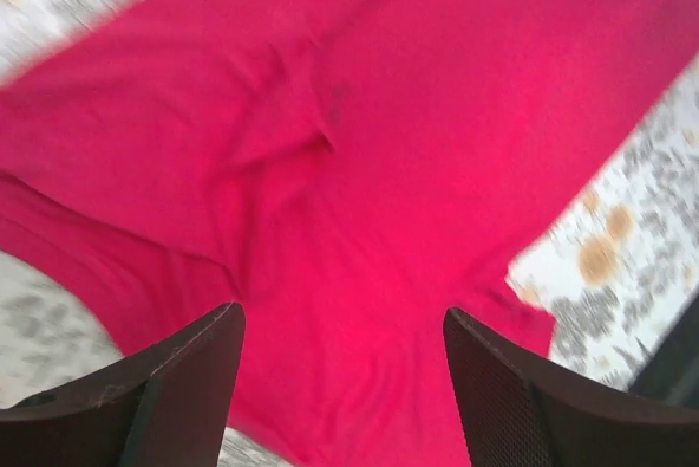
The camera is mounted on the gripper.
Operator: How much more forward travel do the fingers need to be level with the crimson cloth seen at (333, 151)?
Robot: 19.2 centimetres
